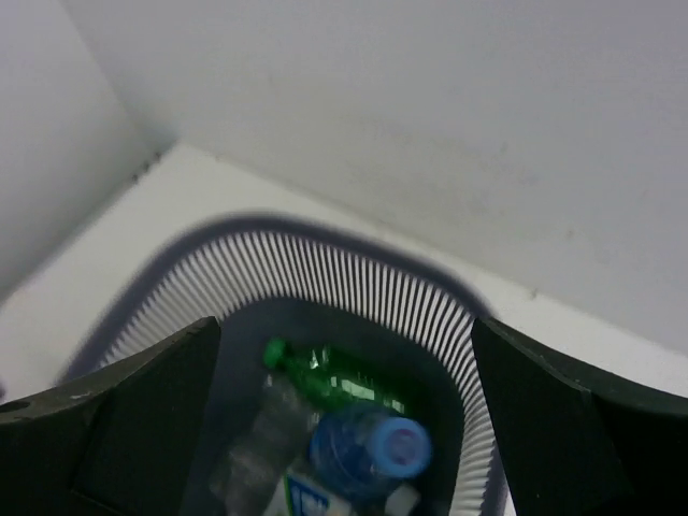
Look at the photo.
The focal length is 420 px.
depth of the green bottle: 41.0 centimeters.
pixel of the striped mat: Not visible.
depth at the surface at (362, 320): 35.8 centimeters.
depth to the surface at (79, 291): 60.9 centimeters.
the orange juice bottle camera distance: Orange juice bottle not found.
